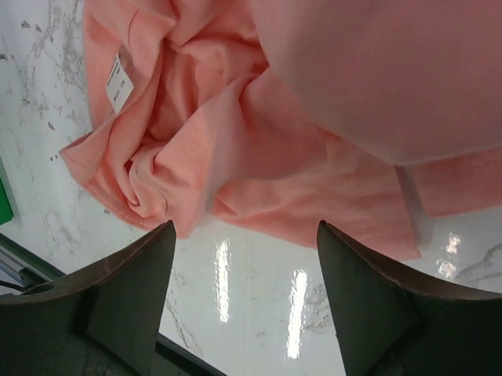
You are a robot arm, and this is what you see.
so is the white label left of the tool tip or what
Return a boolean.
=> True
Is the white label still farther away than 10 cm along the line the tool tip is pointing? Return a boolean.
=> False
